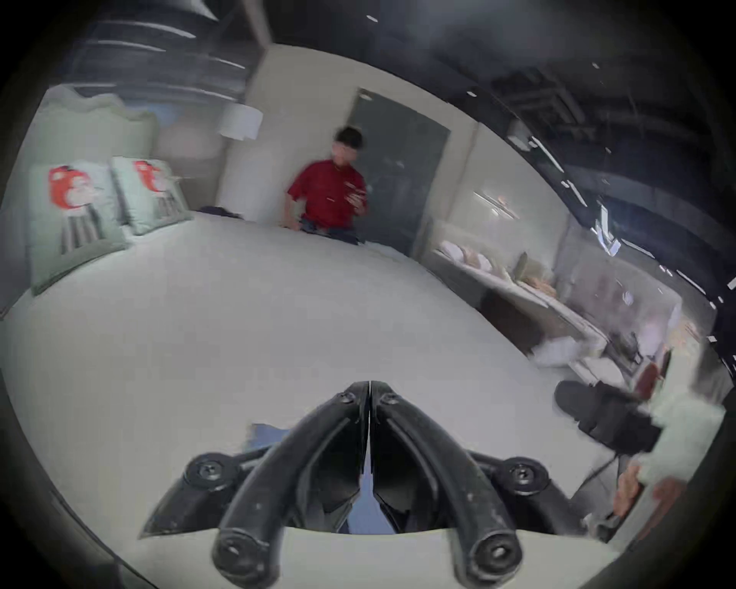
depth difference (point column 261, row 182 farther than point column 207, row 163) (millimetres) ... 646
camera-to-point column 331, row 277 distance (millimetres) ... 722
closer one (point column 441, row 339, point column 194, row 225) ... point column 441, row 339
nearer the camera, point column 273, row 319 or point column 201, row 150 ... point column 273, row 319
point column 261, row 182 to point column 201, row 150 straight line (millimetres) ... 919
